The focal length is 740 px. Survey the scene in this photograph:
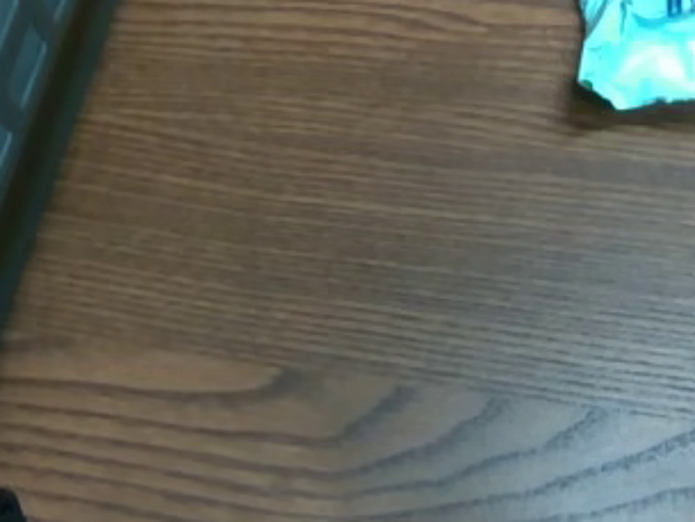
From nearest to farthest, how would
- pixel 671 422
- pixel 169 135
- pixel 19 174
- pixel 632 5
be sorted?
pixel 671 422 < pixel 632 5 < pixel 19 174 < pixel 169 135

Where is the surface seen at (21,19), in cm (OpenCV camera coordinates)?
(-10.0, -7.5, 23.8)

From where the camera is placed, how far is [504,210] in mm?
258

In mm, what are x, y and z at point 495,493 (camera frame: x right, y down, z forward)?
(45, 71, 221)

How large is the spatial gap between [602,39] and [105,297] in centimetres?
19.4

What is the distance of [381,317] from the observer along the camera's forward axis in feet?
0.819

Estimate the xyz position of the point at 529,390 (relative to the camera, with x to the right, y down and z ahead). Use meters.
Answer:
(0.058, 0.041, 0.231)

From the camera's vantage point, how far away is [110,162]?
0.293m

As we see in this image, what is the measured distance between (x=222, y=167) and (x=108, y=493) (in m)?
0.121

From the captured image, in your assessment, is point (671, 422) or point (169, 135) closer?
point (671, 422)

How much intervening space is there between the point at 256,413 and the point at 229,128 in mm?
112

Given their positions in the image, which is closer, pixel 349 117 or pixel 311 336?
pixel 311 336

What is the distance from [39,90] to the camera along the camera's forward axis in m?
0.256

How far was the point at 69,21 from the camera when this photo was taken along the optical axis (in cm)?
27.0

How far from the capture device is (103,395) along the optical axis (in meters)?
0.255

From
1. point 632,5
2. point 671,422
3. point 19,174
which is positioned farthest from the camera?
point 19,174

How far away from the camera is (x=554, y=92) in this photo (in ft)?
0.898

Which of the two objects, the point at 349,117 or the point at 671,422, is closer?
the point at 671,422

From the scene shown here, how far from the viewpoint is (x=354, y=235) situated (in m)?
0.264

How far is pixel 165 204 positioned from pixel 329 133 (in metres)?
0.067

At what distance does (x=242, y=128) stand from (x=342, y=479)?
13.8 centimetres

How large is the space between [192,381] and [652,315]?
154mm

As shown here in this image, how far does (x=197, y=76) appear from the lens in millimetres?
303
